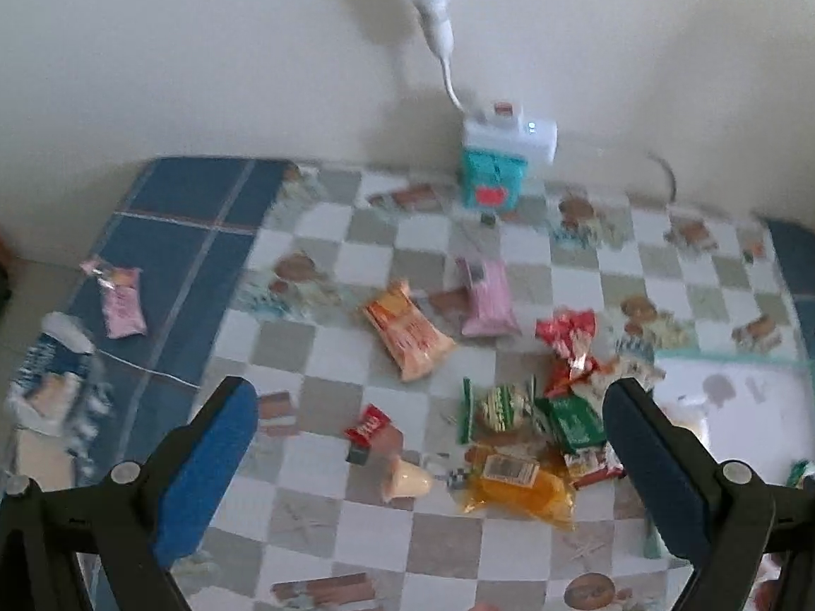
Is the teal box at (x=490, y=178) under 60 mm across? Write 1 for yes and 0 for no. 0
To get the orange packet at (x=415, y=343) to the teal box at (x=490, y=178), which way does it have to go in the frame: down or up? up
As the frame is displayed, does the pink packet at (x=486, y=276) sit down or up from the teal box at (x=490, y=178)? down
